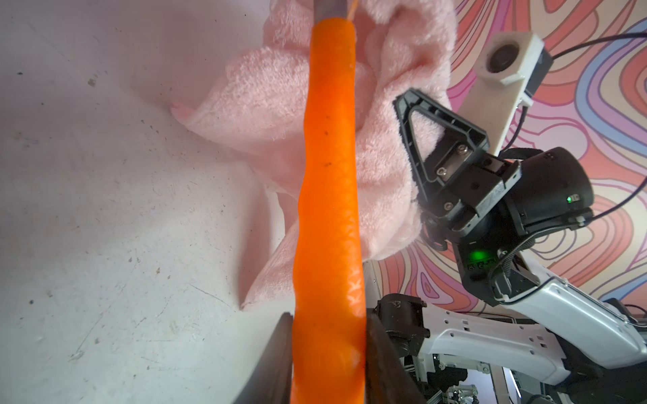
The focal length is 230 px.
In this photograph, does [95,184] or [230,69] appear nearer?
[230,69]

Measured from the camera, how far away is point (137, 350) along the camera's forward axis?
0.151 meters

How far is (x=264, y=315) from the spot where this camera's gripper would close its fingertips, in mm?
197

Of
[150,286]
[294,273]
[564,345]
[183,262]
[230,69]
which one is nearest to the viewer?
[294,273]

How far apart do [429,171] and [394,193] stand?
4.6cm

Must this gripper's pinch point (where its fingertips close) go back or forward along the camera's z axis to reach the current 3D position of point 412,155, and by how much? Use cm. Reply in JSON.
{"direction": "forward", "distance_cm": 6.7}

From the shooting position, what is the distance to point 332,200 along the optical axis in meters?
0.081

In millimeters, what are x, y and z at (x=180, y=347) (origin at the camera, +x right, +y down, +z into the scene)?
(-112, 108, 175)

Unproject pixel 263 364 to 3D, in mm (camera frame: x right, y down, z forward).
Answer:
(-16, 42, 61)

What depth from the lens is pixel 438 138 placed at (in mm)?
171

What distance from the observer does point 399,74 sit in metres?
0.133

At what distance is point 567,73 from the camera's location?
464mm

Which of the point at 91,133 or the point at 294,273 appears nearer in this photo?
the point at 294,273

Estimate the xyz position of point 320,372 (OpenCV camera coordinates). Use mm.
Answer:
(-1, 49, 68)

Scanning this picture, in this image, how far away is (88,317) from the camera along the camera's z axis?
133mm

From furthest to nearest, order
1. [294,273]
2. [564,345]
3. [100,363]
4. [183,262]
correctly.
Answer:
1. [564,345]
2. [183,262]
3. [100,363]
4. [294,273]

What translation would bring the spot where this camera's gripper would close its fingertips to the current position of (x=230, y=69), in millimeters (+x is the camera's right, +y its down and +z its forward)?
(-47, -111, 17)

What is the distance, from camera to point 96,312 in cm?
13.6

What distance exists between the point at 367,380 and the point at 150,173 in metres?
0.196

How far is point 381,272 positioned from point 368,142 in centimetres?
67.4

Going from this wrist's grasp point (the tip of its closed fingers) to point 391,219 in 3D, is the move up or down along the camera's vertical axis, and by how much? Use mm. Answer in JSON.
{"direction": "up", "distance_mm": 38}

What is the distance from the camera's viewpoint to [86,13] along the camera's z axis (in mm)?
153

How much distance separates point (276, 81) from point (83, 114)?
13.1cm

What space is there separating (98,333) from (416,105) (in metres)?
0.235

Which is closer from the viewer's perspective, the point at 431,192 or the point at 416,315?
the point at 431,192

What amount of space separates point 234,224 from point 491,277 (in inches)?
10.96

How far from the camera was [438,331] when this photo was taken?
1.176ft
